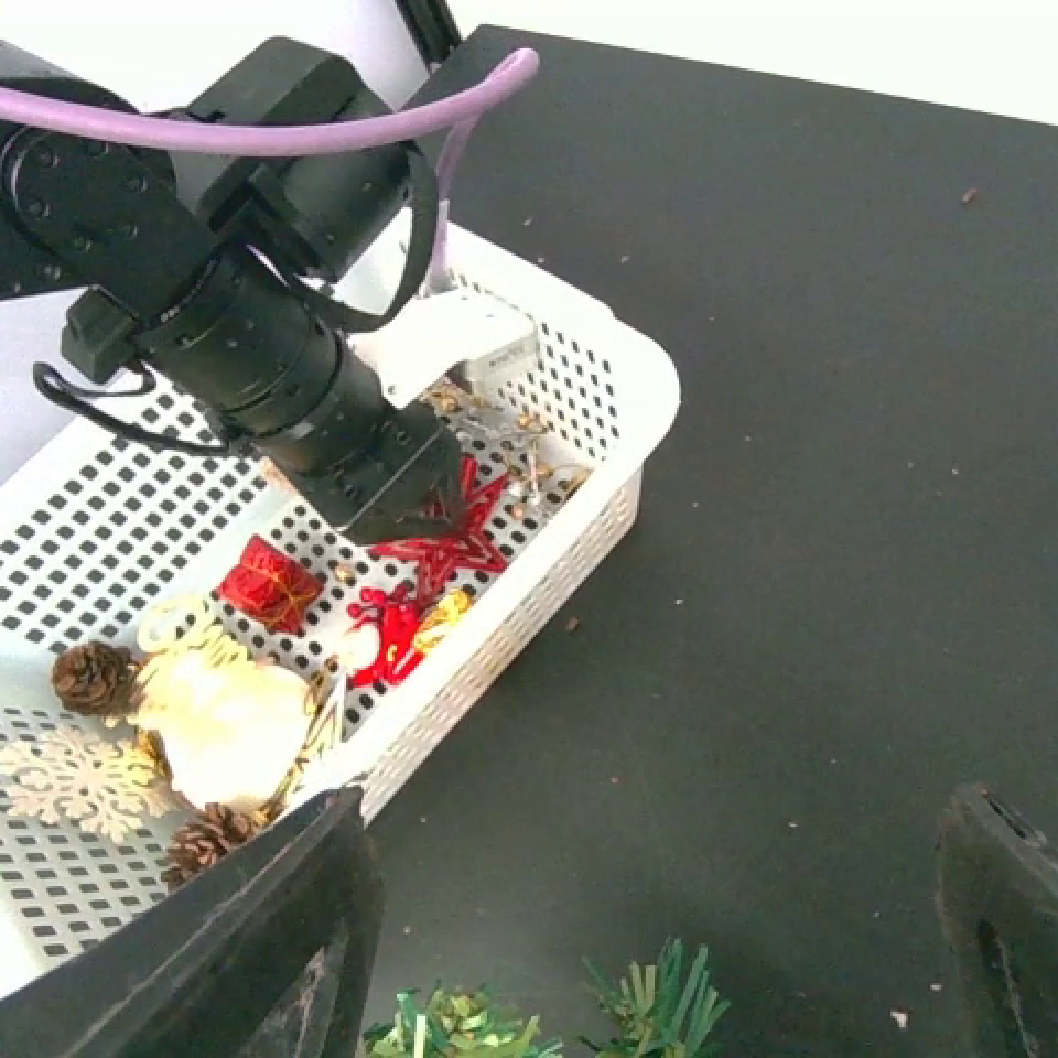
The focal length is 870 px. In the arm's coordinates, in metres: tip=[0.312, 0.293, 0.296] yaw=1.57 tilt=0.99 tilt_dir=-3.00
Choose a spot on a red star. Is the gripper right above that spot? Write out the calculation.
Red star: pixel (470, 549)
Spot straight below the gripper: (809, 969)
Gap right in the picture ≈ -0.157 m
Gap up in the picture ≈ 0.200 m
Picture right, in the arm's axes = (cos(yaw), sin(yaw)) = (cos(1.57), sin(1.57)) = (0.001, 1.000)
Picture up, in the arm's axes = (-sin(yaw), cos(yaw)) = (-1.000, 0.001)
Move = gap right · picture right + gap up · picture up = -0.157 · (0.001, 1.000) + 0.200 · (-1.000, 0.001) = (-0.200, -0.157) m
Goal = tip + move = (0.312, 0.293) + (-0.200, -0.157) = (0.112, 0.136) m
Length of the move = √((-0.200)² + (-0.157)²) = 0.254 m
Lined up (within 0.02 m)? 0.254 ≥ 0.02, so no
